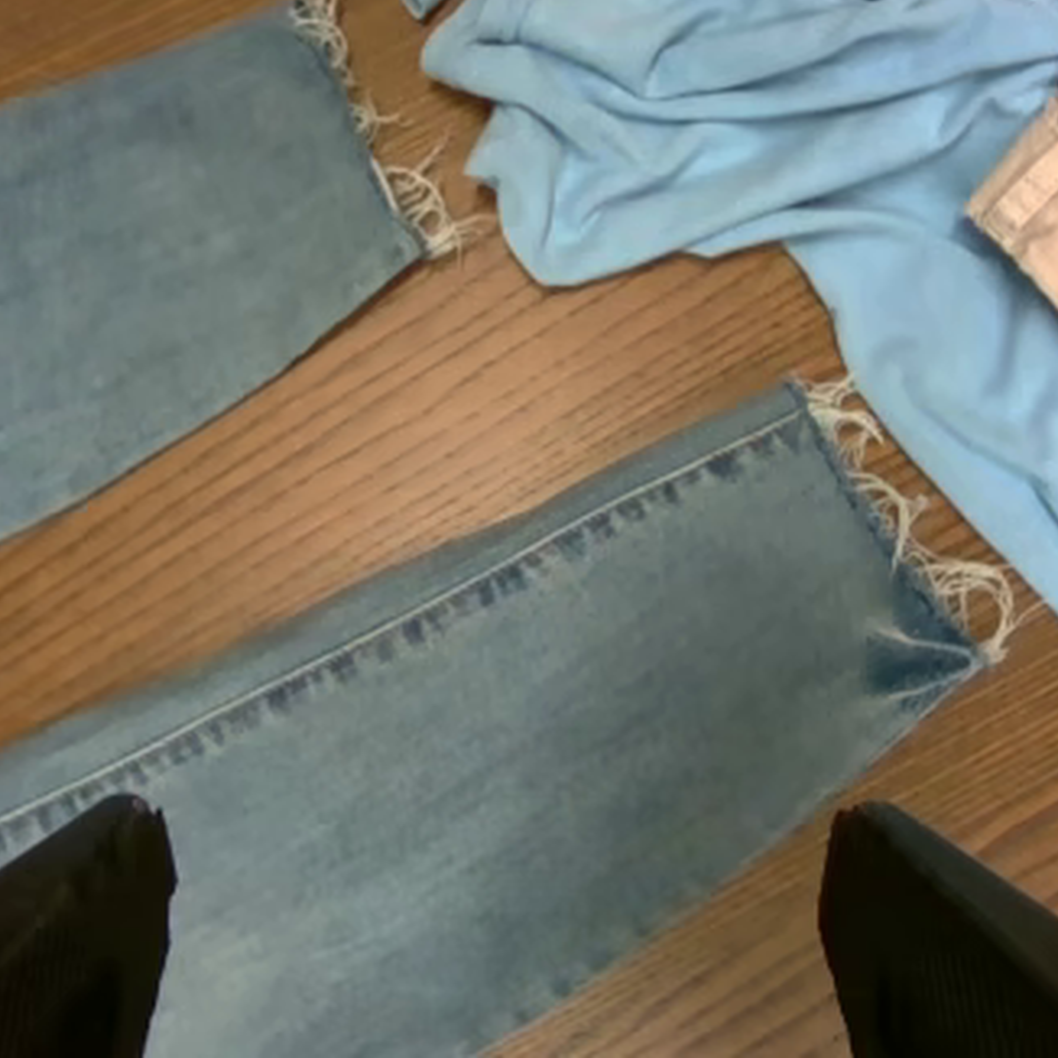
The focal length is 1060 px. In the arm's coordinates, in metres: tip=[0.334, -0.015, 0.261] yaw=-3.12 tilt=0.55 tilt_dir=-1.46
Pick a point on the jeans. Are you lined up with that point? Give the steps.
Jeans: at (478, 767)
Where the gripper would land: (540, 663)
Gap right in the image ≈ -0.022 m
Gap up in the image ≈ -0.036 m
Image right, in the arm's axes = (cos(yaw), sin(yaw)) = (cos(-3.12), sin(-3.12)) = (-1.000, -0.022)
Image up, in the arm's axes = (-sin(yaw), cos(yaw)) = (0.022, -1.000)
Move = gap right × image right + gap up × image up = -0.022 × (-1.000, -0.022) + (-0.036) × (0.022, -1.000) = (0.021, 0.036) m
Target = tip + move = (0.334, -0.015) + (0.021, 0.036) = (0.355, 0.021) m
Distance to move = √(0.021² + 0.036²) = 0.042 m
Lined up (within 0.02 m)? 0.042 ≥ 0.02, so no
